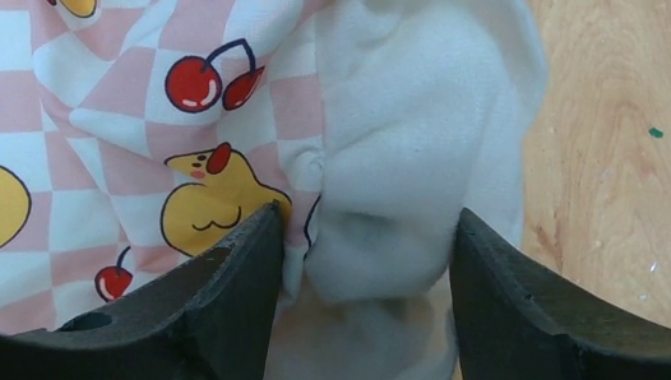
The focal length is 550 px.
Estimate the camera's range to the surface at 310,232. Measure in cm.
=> The camera is 13.1 cm from the surface at 310,232.
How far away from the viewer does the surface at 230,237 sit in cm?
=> 11.7 cm, roughly.
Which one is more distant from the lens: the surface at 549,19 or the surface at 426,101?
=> The surface at 549,19 lies farther out.
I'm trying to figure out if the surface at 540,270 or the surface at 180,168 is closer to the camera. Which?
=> The surface at 540,270 is nearer.
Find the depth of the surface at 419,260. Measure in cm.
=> 13.2 cm.
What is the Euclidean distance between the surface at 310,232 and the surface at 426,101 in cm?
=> Around 4.1 cm, point to point.
